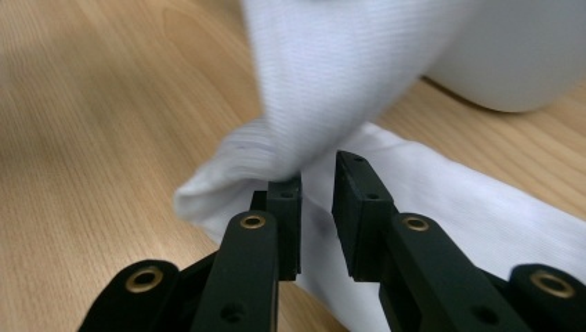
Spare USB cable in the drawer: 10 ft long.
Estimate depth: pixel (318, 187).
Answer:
114 mm.
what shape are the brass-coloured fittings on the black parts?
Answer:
round, like rings
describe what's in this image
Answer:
A black two-fingered gripper is at a piece of white fabric on a light wood-grain surface, with part of a smooth pale object at the top right.
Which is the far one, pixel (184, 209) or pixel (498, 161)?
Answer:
Pixel (498, 161).
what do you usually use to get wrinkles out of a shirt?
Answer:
an iron
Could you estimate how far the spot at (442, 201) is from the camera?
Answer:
122 mm.
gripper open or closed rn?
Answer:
partly open
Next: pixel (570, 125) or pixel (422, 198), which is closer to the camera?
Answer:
Pixel (422, 198).
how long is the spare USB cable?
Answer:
The spare USB cable is 10 ft long.
